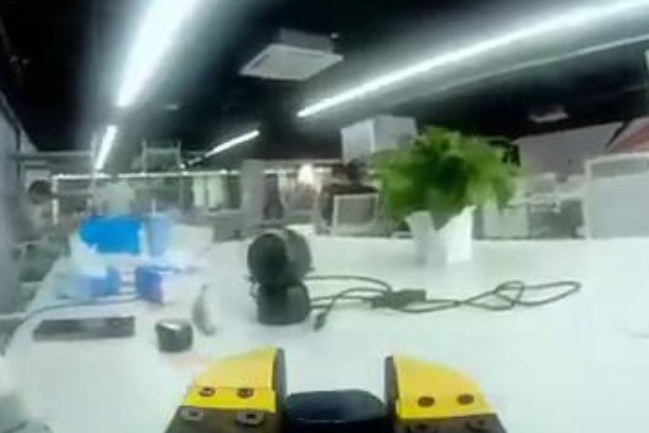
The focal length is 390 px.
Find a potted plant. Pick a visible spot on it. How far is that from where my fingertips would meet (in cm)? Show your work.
Where the fingertips would meet: pixel (385, 326), depth ≈ 12.8 cm
Potted plant: pixel (446, 174), depth ≈ 77.8 cm
Ahead = object depth - fingertip depth = 77.8 - 12.8 = 65.0 cm
Right of the fingertips ≈ 18.1 cm
Down from the fingertips ≈ -4.3 cm
Total distance = √(ahead² + right² + down²) = √(65.0² + 18.1² + (-4.3)²) = 67.6 cm
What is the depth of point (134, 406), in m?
0.26
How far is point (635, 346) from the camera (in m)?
0.28
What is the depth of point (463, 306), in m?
0.53
